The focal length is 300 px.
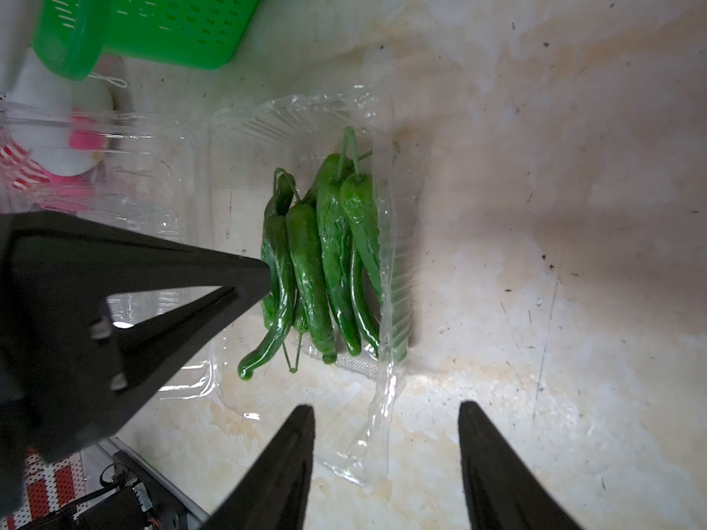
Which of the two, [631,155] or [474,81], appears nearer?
[631,155]

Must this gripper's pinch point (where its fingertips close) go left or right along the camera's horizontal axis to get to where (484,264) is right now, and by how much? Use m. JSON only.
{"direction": "right", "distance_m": 0.061}

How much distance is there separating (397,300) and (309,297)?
52 mm

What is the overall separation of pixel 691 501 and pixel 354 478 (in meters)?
0.187

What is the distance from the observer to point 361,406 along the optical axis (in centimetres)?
21.3

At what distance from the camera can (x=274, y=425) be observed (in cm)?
27.3

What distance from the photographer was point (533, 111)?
0.133 m

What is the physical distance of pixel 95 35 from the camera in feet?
0.551

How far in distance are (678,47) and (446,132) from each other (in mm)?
94

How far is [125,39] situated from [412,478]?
309mm

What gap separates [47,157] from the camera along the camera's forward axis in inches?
13.88

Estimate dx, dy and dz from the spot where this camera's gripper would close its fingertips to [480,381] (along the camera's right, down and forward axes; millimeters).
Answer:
(62, 11, 66)

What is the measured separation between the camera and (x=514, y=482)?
0.061 metres

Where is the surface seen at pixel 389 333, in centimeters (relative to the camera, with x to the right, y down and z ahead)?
(2.2, 3.7, 17.5)

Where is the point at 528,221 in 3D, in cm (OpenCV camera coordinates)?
(8.7, -2.0, 13.9)

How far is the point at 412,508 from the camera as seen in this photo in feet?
0.643

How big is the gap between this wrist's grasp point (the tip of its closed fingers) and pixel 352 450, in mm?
149

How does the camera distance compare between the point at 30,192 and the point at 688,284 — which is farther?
the point at 30,192

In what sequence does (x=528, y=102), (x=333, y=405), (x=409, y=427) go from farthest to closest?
(x=333, y=405)
(x=409, y=427)
(x=528, y=102)

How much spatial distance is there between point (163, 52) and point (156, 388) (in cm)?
20.1

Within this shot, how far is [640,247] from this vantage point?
0.115 metres

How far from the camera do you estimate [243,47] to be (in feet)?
0.803

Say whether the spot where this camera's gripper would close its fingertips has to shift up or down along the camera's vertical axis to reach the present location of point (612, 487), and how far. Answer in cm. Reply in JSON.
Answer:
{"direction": "down", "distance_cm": 4.8}

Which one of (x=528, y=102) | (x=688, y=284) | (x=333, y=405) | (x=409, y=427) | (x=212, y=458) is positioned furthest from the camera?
(x=212, y=458)

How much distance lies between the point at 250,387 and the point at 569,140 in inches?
11.71

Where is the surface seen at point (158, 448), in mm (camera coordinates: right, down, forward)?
(-257, 229, 427)

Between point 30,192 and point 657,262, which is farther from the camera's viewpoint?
point 30,192
